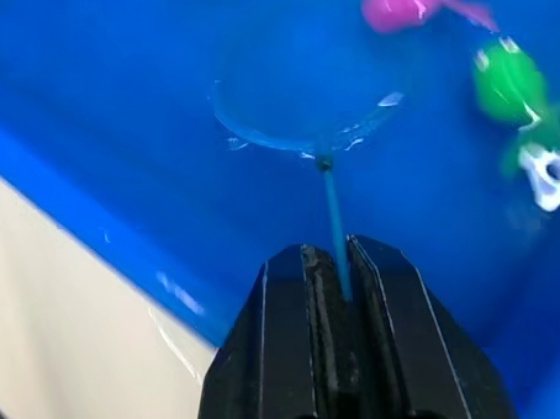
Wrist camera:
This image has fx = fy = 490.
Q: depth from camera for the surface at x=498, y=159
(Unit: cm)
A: I'd estimate 13.0 cm.
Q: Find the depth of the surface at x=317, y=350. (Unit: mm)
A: 65 mm.
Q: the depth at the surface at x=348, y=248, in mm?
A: Somewhere near 88 mm.
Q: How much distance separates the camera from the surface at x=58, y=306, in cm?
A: Close to 22.1 cm.
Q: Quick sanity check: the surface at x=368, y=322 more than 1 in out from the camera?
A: yes
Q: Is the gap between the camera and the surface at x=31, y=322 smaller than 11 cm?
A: no
